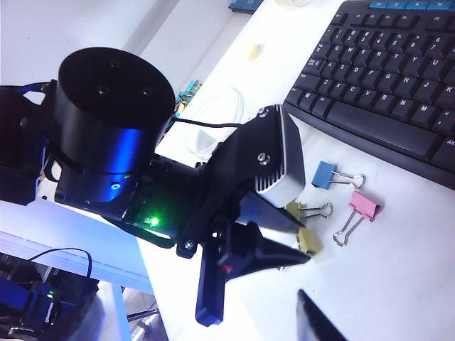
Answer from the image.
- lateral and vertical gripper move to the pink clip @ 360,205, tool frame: right: 0.117 metres and down: 0.090 metres
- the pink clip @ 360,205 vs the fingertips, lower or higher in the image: higher
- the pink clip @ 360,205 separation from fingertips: 0.219 metres
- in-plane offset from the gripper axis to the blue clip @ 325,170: right: 0.098 metres and down: 0.087 metres
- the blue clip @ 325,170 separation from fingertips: 0.249 metres
